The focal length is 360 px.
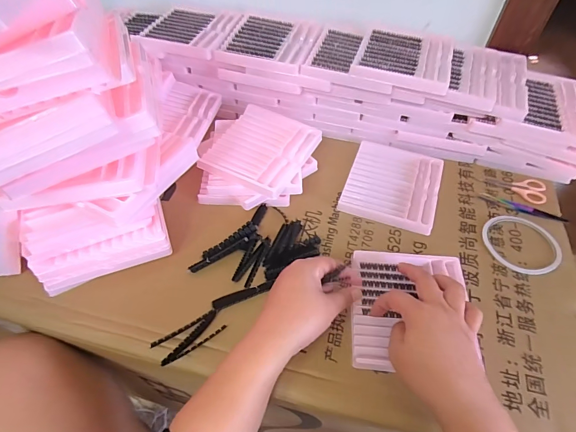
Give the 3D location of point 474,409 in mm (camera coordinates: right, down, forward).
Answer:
(148, 154, 285)

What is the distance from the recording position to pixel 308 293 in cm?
36.7

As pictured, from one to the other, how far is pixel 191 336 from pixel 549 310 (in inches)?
16.41

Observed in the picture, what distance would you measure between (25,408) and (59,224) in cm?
20.0

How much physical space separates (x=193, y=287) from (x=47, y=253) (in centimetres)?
16.0

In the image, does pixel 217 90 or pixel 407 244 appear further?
pixel 217 90

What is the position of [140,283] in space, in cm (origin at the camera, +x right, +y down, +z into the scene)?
(-18.2, 8.4, 44.2)

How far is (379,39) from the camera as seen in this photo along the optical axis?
55.5 centimetres

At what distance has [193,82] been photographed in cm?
59.9

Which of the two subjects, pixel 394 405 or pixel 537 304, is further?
pixel 537 304

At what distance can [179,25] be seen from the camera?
598 mm

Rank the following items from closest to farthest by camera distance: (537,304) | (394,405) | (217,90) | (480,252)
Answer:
(394,405)
(537,304)
(480,252)
(217,90)

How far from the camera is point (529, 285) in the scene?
1.448ft

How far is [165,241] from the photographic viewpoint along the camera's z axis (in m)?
0.434

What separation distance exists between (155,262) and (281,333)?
0.208 m

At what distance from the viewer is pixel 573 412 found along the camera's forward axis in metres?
0.355

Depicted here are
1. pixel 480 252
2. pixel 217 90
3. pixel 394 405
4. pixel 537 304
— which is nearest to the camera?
pixel 394 405

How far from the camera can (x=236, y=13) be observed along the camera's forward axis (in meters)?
0.614

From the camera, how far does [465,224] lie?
504mm

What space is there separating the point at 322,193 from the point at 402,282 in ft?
0.584

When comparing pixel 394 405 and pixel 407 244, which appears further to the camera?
pixel 407 244

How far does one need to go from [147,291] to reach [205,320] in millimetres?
85

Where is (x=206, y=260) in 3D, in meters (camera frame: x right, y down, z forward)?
(-0.104, 0.056, 0.456)
